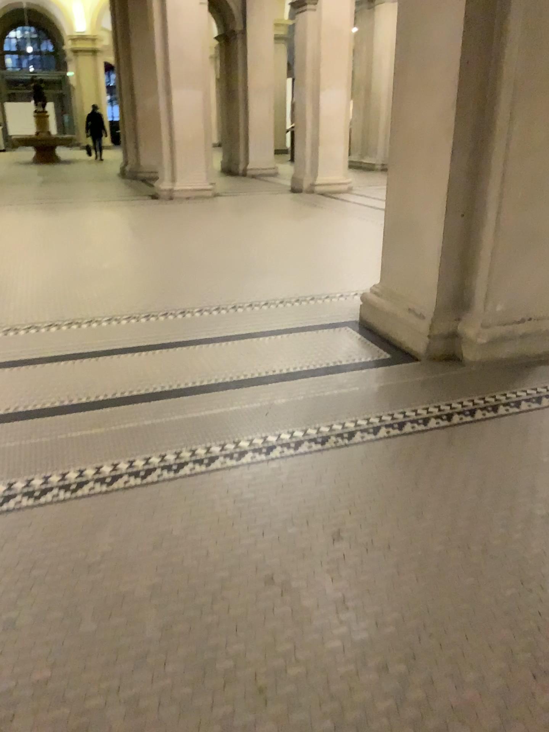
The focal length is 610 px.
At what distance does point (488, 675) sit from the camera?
1475mm

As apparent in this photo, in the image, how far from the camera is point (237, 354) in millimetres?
3545

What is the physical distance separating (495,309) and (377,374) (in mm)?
736

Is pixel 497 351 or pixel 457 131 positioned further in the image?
pixel 497 351

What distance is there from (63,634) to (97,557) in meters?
0.31

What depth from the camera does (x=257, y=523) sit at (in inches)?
80.2

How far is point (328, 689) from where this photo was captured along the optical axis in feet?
4.70

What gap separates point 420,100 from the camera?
3264 millimetres

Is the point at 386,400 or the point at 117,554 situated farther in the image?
the point at 386,400

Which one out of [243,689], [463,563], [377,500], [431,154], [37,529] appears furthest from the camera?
[431,154]

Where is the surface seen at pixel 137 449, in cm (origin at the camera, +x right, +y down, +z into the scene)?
(-56, 38, 252)

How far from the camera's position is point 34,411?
2828mm

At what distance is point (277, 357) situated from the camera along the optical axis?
351cm

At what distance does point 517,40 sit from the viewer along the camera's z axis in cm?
287

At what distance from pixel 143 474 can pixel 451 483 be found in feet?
3.84

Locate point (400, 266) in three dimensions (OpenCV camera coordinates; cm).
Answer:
(77, -56, 368)

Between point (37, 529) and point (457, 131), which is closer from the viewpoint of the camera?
point (37, 529)

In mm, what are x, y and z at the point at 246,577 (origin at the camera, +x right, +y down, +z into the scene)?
(-81, 648, 1794)

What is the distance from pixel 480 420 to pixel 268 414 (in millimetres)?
964

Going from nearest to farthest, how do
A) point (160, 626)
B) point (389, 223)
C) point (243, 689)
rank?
1. point (243, 689)
2. point (160, 626)
3. point (389, 223)

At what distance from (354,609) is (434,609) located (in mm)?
222

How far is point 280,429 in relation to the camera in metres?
2.68

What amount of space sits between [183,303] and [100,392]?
159cm
